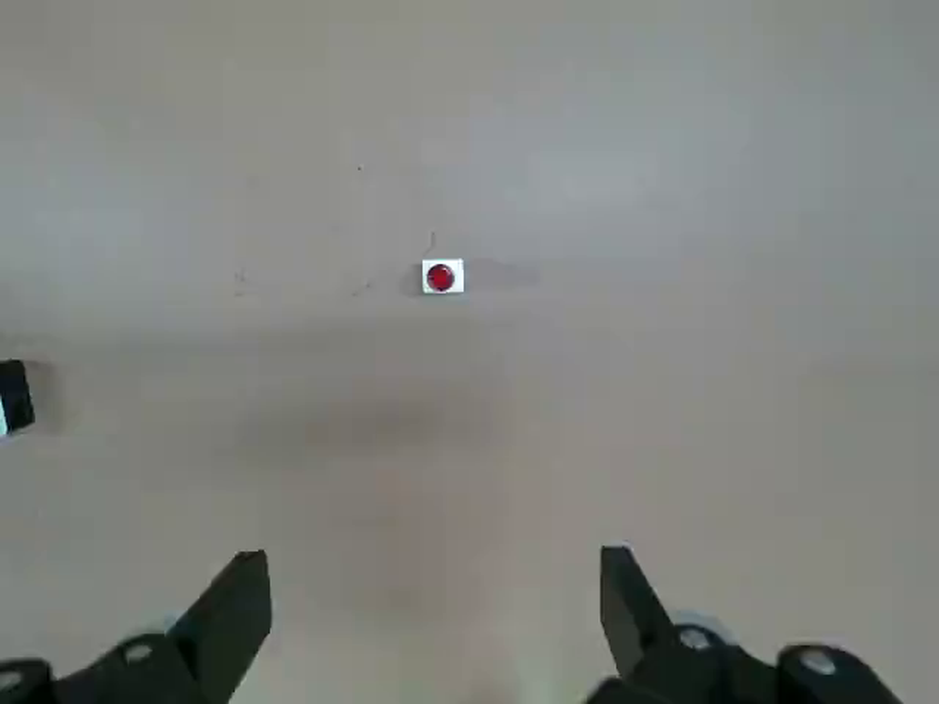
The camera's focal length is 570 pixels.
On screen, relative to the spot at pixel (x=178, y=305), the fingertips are lower.
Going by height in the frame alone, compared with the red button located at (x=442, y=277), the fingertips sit lower.
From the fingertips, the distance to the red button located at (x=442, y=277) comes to 364 mm.
